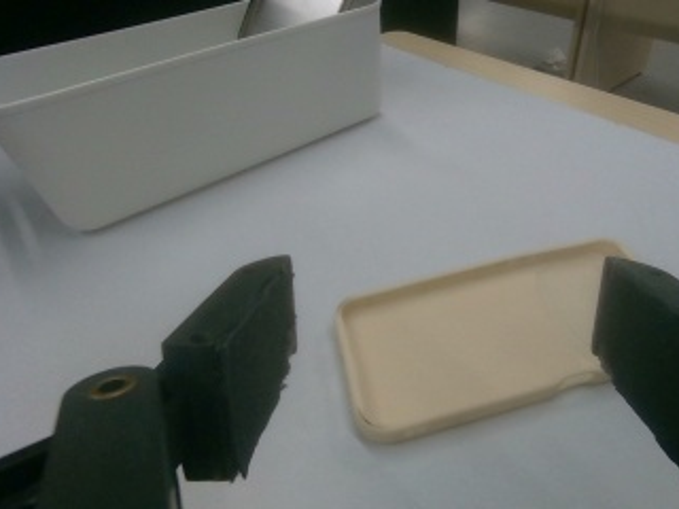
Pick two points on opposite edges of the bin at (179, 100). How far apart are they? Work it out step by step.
Physical size ≈ 25.6 cm
Edge pixels: (5, 152), (377, 66)
Size in the image = sqrt((377 - 5)^2 + (152 - 66)^2) = 382 px
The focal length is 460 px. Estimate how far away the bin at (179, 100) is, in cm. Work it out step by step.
Distance from the camera = focal length * physical size / size in the image = 460 * 25.6 / 382 = 30.8 cm
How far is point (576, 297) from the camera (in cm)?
24.7
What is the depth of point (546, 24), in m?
2.354
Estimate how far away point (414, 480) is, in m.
0.184
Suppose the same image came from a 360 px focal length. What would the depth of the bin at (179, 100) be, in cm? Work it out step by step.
Distance from the camera = focal length * physical size / size in the image = 360 * 25.6 / 382 = 24.1 cm
